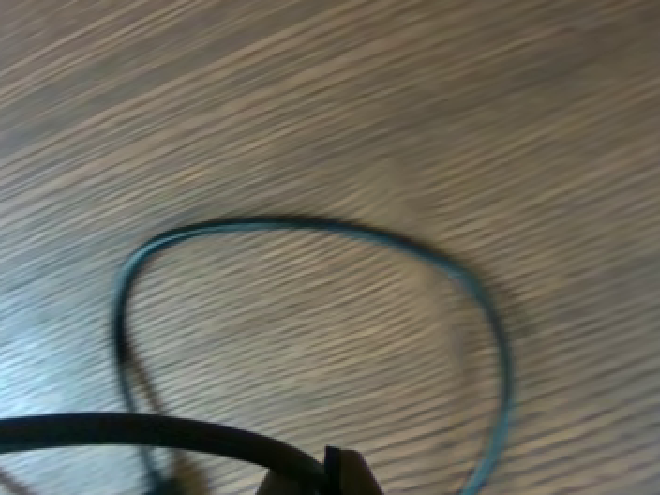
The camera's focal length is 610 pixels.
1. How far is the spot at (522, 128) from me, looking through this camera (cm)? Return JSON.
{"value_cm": 15.9}
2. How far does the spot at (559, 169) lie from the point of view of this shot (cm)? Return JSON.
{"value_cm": 15.8}
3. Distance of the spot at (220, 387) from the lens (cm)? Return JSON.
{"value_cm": 16.8}
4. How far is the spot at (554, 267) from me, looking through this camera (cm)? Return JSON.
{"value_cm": 15.7}
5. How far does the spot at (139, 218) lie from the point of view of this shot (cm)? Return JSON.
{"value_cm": 17.3}
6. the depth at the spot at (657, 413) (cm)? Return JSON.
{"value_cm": 15.2}
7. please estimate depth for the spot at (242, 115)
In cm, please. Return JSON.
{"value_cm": 17.0}
